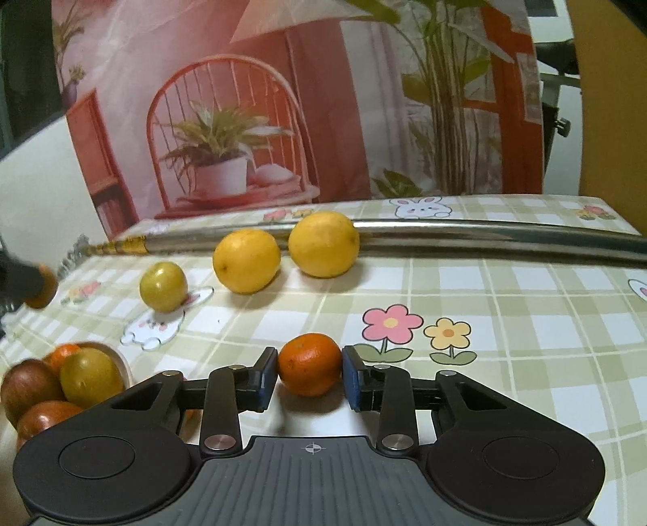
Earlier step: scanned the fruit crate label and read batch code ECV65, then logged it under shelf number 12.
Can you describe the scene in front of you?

A table is covered with a green and white checked cloth decorated with flowers and rabbits, and several round fruits sit on it, with more in a bowl at the left. A long metal rod lies across the back of the table, and an orange fruit is between my two black gripper fingers. Behind the table is a backdrop picturing a red chair and potted plants.

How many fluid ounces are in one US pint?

One US pint is 16 US fluid ounces.

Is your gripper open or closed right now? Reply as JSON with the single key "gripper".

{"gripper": "open"}

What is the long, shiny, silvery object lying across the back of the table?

A metal rod

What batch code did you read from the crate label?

ECV65

How much distance separates the camera from the checked tablecloth at (504, 324)?

17.3 cm

